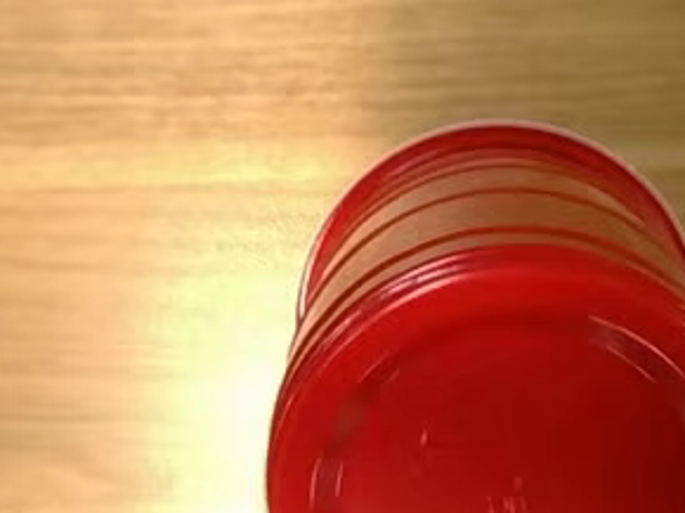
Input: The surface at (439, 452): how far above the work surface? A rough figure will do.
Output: about 0.11 meters
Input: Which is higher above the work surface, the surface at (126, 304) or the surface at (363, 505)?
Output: the surface at (363, 505)
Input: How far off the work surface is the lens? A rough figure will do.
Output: about 0.22 meters
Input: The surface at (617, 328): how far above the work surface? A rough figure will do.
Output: about 0.11 meters
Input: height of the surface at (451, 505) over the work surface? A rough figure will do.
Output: about 0.11 meters
